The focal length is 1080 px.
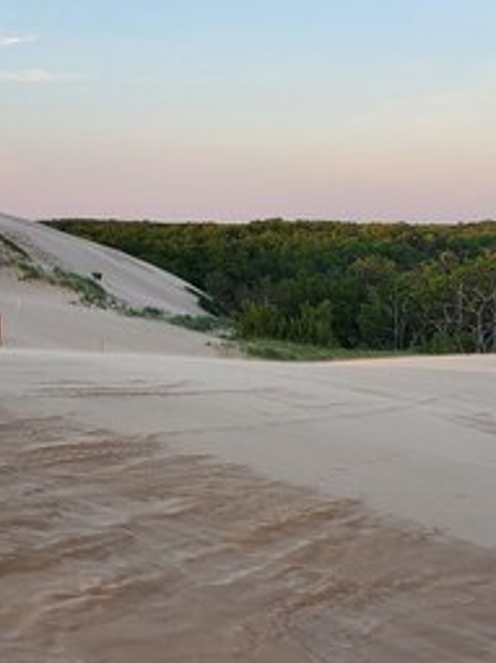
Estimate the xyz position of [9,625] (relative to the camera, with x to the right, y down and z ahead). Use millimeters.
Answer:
(-832, 1026, 3755)

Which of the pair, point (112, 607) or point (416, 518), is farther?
point (416, 518)

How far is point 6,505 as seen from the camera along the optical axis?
5.01 m

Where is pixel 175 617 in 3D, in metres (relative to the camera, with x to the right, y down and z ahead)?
(-0.27, 1.06, 3.98)

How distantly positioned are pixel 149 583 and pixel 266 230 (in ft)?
244

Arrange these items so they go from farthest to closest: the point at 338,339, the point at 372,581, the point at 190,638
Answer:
the point at 338,339
the point at 372,581
the point at 190,638

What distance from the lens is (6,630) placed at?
371 cm

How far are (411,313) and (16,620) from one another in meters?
41.9

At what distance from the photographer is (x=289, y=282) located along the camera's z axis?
165ft

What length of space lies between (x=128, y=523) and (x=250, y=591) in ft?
2.82

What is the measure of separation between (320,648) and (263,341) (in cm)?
2482

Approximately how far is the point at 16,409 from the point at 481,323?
3827 cm

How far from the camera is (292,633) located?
12.9 ft

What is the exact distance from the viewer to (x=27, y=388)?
810 cm

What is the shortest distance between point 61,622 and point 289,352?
22754mm

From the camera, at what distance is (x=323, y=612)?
4.18m

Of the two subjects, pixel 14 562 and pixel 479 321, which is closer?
pixel 14 562

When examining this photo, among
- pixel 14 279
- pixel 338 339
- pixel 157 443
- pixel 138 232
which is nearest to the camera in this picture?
pixel 157 443

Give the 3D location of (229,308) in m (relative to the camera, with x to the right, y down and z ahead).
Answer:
(-0.84, -1.05, 51.08)

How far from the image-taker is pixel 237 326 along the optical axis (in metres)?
35.2

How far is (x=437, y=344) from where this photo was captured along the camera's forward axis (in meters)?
37.1

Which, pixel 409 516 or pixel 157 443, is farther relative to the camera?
pixel 157 443

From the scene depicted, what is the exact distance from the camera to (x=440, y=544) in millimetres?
5132
